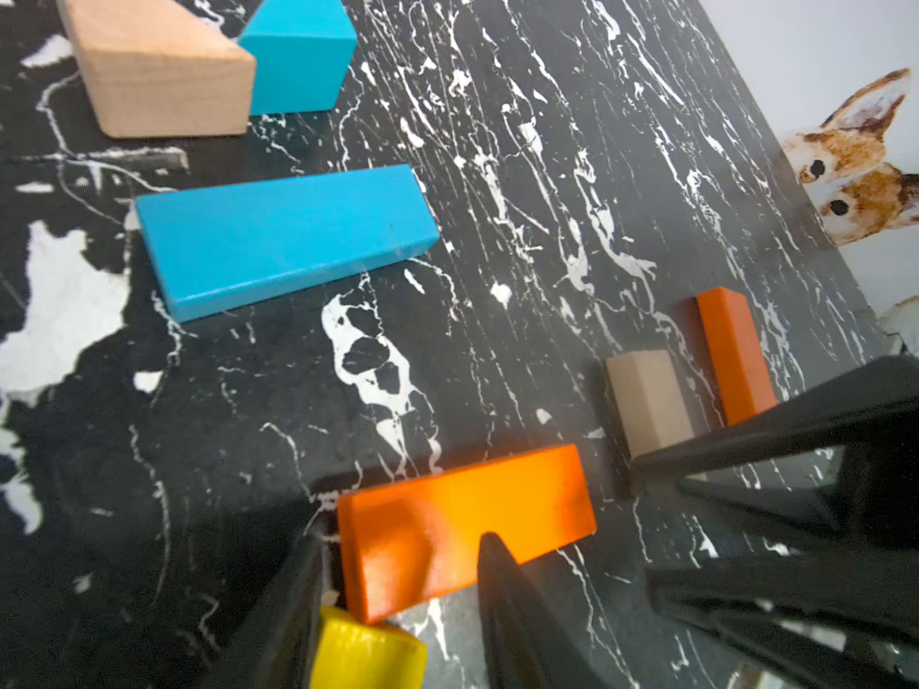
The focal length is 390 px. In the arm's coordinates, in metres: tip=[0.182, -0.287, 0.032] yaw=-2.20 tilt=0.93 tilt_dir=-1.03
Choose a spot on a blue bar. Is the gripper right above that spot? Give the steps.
Blue bar: pixel (280, 239)
Spot straight below the gripper: (390, 550)
Error right in the picture ≈ -0.036 m
Error up in the picture ≈ 0.077 m
Picture right, in the arm's axes = (cos(yaw), sin(yaw)) = (cos(-2.20), sin(-2.20)) = (-0.589, -0.808)
Picture up, in the arm's axes = (-sin(yaw), cos(yaw)) = (0.808, -0.589)
Move = error right * picture right + error up * picture up = -0.036 * (-0.589, -0.808) + 0.077 * (0.808, -0.589) = (0.083, -0.016) m
Goal = tip + move = (0.182, -0.287) + (0.083, -0.016) = (0.265, -0.303) m
Length of the move = sqrt(0.083^2 + (-0.016)^2) = 0.085 m
Lined up (within 0.02 m)? 0.085 >= 0.02, so no
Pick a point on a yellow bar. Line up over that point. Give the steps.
Yellow bar: pixel (370, 651)
Spot straight below the gripper: (390, 550)
Error right in the picture ≈ -0.005 m
Error up in the picture ≈ -0.021 m
Picture right, in the arm's axes = (cos(yaw), sin(yaw)) = (cos(-2.20), sin(-2.20)) = (-0.589, -0.808)
Picture up, in the arm's axes = (-sin(yaw), cos(yaw)) = (0.808, -0.589)
Move = error right * picture right + error up * picture up = -0.005 * (-0.589, -0.808) + (-0.021) * (0.808, -0.589) = (-0.014, 0.016) m
Goal = tip + move = (0.182, -0.287) + (-0.014, 0.016) = (0.168, -0.271) m
Length of the move = sqrt((-0.014)^2 + 0.016^2) = 0.021 m
Lined up to begin with (within 0.02 m)? 0.021 >= 0.02, so no
